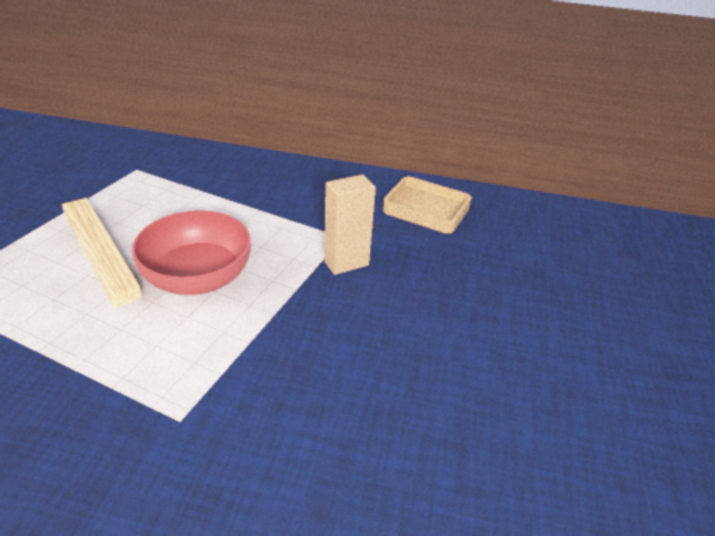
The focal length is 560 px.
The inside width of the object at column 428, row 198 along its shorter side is 7cm.
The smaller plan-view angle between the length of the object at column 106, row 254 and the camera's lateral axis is 55 deg.
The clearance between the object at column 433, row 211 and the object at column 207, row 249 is 19cm.
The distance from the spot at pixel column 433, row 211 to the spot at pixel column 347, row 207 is 19cm.
